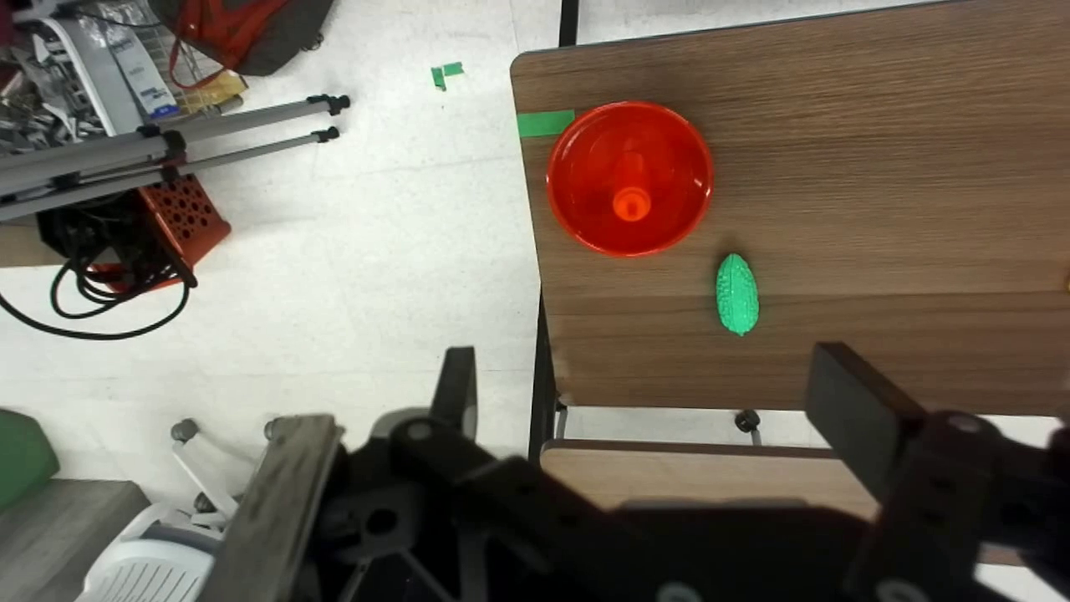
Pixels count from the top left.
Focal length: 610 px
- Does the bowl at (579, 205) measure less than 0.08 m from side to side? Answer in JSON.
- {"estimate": false}
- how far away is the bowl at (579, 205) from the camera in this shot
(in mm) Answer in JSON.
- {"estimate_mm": 646}
